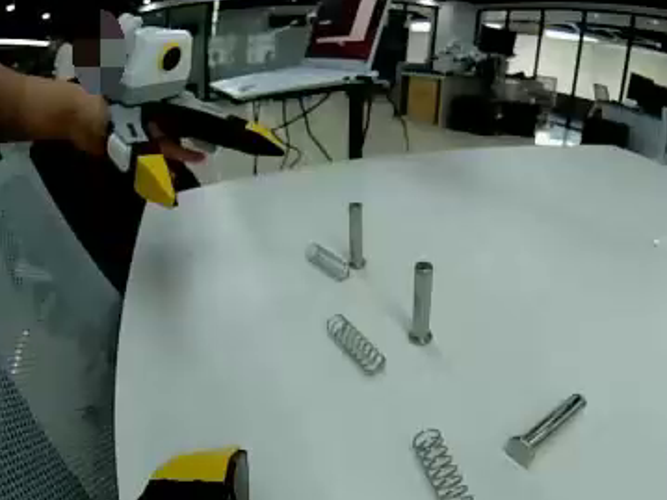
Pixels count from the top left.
the surface at <129, 368> depth (from camera):
25.8 centimetres.
depth to the surface at <209, 430>:
20.6 centimetres.
dist the surface at <333, 197> to the surface at <277, 34>:
522.5 centimetres.
depth gap the surface at <277, 34> vs the surface at <519, 426>:
463.1 centimetres.
sensor-to-surface at <257, 23> distance:
471.8 centimetres.
